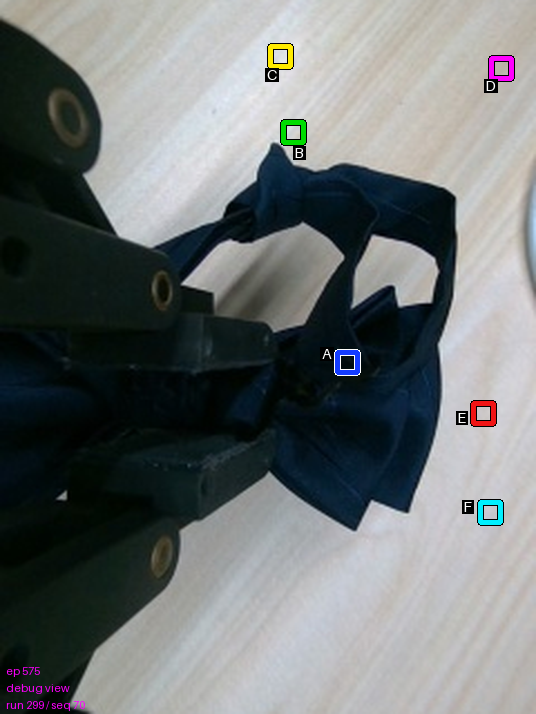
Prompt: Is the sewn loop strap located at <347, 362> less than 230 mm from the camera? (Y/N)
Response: Y.

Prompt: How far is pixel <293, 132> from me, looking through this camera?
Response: 175 mm.

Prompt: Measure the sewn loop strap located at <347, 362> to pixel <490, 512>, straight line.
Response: 111 mm.

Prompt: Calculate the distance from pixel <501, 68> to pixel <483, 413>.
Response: 136 mm.

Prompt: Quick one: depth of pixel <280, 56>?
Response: 177 mm.

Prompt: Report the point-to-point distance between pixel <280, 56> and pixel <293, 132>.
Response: 30 mm.

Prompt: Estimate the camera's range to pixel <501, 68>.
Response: 190 mm.

